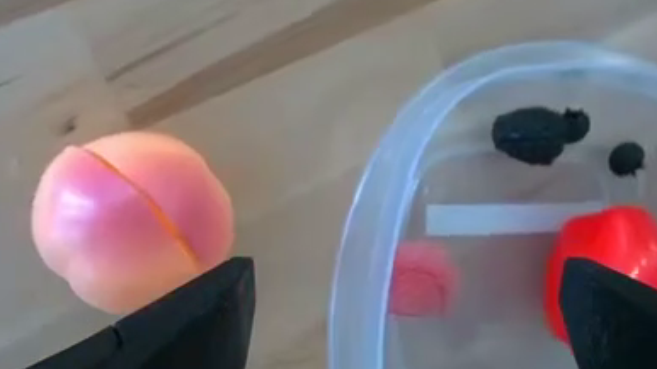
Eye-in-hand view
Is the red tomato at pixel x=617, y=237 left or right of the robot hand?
Right.
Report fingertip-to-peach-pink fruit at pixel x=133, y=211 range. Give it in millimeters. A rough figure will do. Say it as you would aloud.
Seventy-eight millimetres.
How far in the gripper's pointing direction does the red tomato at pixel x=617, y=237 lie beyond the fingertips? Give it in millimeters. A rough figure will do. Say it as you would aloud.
Ninety-four millimetres.
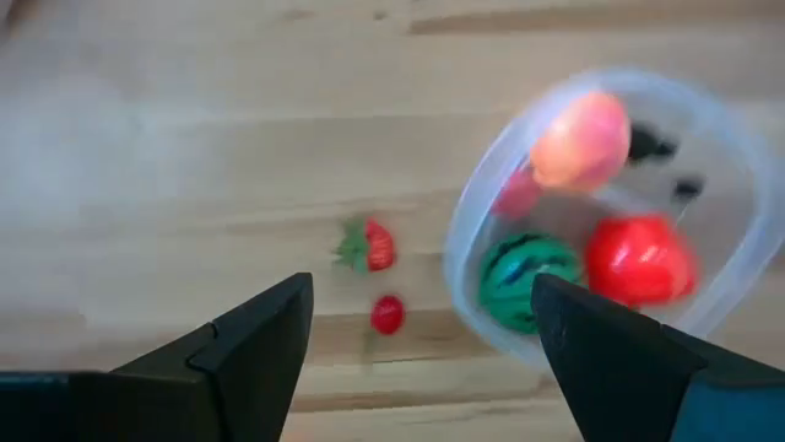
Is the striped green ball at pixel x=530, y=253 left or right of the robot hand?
Right.
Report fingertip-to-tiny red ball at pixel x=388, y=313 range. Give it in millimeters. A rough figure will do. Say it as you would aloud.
One hundred sixty millimetres.
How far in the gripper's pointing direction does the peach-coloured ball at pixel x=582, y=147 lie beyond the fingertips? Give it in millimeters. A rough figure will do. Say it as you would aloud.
One hundred nine millimetres.
